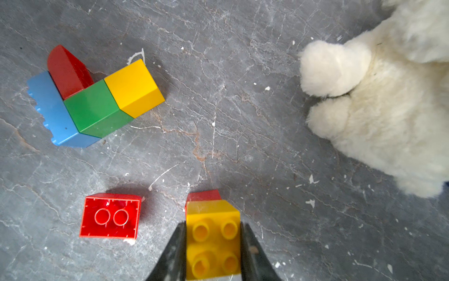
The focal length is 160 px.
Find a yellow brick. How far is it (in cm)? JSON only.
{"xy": [131, 85], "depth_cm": 14.4}
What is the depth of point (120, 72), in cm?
14.5
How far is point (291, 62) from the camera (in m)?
0.195
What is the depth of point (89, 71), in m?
0.175
